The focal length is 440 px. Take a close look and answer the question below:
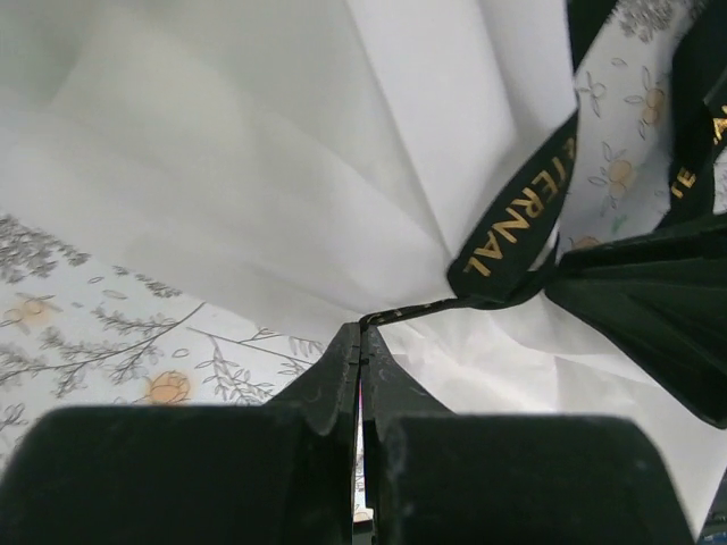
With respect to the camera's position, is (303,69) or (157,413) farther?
(303,69)

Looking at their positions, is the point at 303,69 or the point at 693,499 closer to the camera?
the point at 303,69

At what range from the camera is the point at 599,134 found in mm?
213

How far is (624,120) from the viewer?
213 mm

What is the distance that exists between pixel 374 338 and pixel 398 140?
0.097 m

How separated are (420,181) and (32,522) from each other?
18.2cm

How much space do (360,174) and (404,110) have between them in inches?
1.25

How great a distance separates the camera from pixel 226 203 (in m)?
0.190

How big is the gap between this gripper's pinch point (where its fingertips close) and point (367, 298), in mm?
63

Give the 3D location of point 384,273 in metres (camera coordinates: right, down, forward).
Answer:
(0.009, -0.002, 0.206)

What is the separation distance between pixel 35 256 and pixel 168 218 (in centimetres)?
5.6

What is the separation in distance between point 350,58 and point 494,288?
10.5 cm

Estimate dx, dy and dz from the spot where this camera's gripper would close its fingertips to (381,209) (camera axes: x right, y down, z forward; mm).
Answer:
(9, -49, 48)

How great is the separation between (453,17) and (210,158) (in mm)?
113

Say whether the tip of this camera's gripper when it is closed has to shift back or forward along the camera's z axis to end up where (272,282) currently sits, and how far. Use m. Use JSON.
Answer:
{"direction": "forward", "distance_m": 0.058}

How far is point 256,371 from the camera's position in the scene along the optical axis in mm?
216

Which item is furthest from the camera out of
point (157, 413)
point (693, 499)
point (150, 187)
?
point (693, 499)

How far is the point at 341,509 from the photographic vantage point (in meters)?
0.064

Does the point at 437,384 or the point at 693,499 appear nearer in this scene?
the point at 437,384

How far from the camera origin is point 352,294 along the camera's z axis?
21.1cm

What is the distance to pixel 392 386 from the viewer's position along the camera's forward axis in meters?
0.090

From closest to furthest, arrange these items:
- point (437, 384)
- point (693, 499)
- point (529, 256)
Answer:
point (529, 256) < point (437, 384) < point (693, 499)

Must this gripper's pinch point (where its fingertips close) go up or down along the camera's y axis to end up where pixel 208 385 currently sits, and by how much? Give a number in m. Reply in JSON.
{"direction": "down", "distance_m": 0.033}

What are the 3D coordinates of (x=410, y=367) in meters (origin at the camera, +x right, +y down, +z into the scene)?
(0.023, 0.047, 0.228)

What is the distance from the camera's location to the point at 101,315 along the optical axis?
19.4 centimetres

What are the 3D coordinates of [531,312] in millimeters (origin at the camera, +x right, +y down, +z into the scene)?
(83, 18, 222)

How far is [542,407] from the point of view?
242 millimetres
